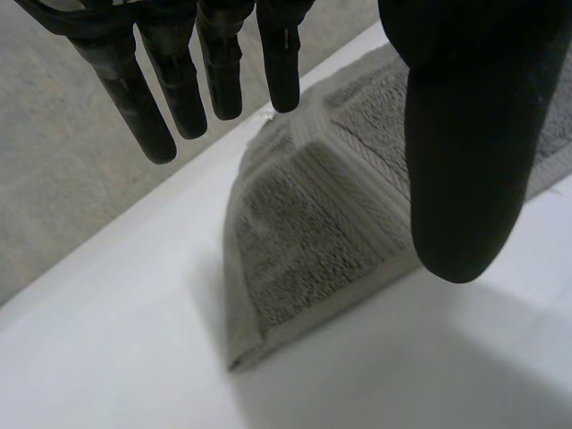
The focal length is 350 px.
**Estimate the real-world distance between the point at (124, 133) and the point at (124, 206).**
roughly 11.1 cm

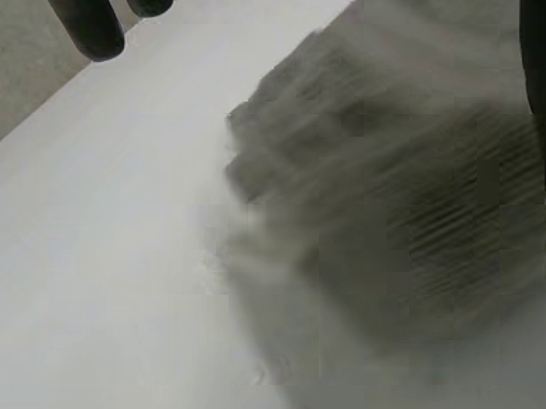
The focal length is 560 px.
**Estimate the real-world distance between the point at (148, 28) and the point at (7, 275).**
roughly 32.2 cm

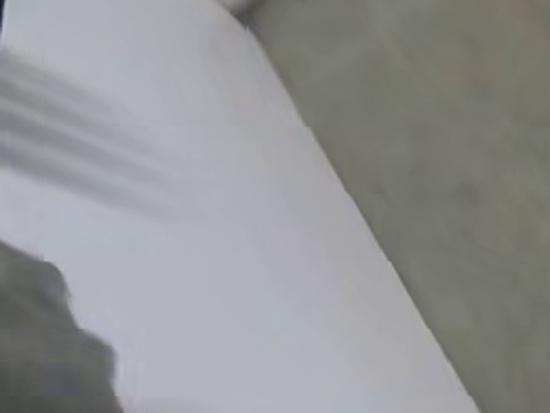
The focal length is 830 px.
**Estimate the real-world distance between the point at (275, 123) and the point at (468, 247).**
roughly 21.5 cm

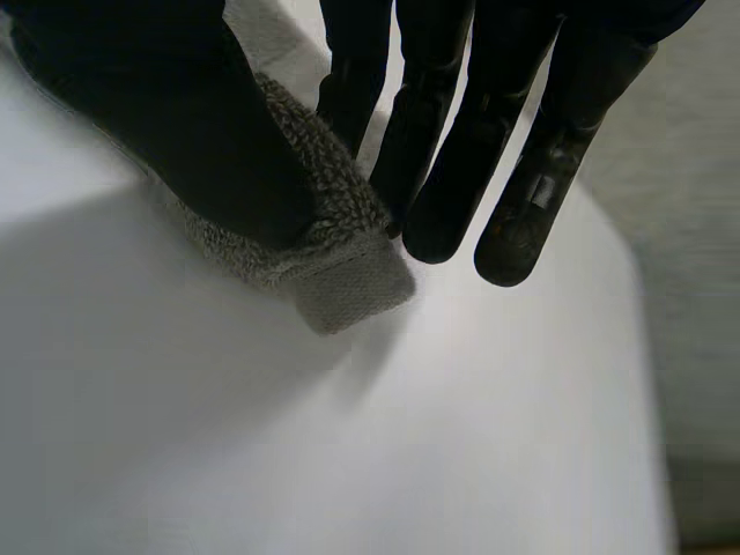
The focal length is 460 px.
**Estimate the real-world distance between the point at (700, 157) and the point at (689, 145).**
roughly 2.1 cm

